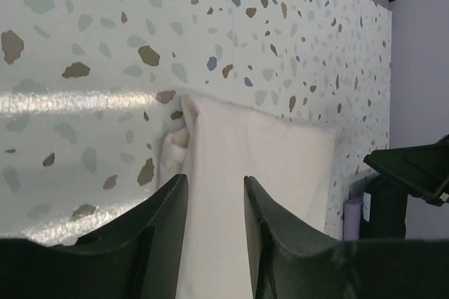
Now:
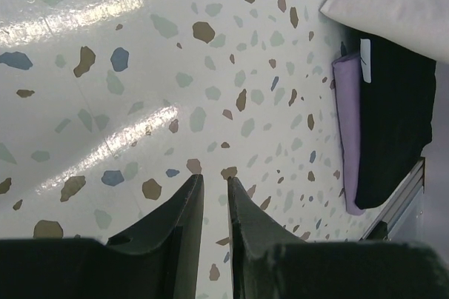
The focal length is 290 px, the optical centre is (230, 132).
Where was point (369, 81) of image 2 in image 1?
[368, 220]
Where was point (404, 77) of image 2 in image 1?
[387, 221]
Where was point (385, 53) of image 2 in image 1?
[378, 204]
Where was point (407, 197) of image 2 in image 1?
out of view
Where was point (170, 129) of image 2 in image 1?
hidden
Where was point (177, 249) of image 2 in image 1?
on the gripper
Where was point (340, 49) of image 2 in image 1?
[348, 194]
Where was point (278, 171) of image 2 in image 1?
hidden
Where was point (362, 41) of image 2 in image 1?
[365, 194]
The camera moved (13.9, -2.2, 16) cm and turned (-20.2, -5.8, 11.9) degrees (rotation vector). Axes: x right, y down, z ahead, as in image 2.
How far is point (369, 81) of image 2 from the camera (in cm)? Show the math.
Match in image 1: (368, 220)
Lens distortion: small
Corrected for the turn = (368, 220) rotated by (20.2, 5.8, -11.9) degrees = (407, 84)
Disparity in x = 407 - 369 = 38 px
Pixels from centre = 407 - 230 = 177 px
Depth = (focal length * move right - pixels from centre * move ahead) / disparity = (290 * 13.9 - 177 * 16) / 38 = (4031 - 2832) / 38 = 1199 / 38 = 31.6 cm
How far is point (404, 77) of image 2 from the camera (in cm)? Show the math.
Match in image 1: (387, 221)
Lens distortion: small
Corrected for the turn = (387, 221) rotated by (20.2, 5.8, -11.9) degrees = (428, 81)
Disparity in x = 428 - 404 = 24 px
Pixels from centre = 428 - 230 = 198 px
Depth = (focal length * move right - pixels from centre * move ahead) / disparity = (290 * 13.9 - 198 * 16) / 24 = (4031 - 3168) / 24 = 863 / 24 = 36.0 cm
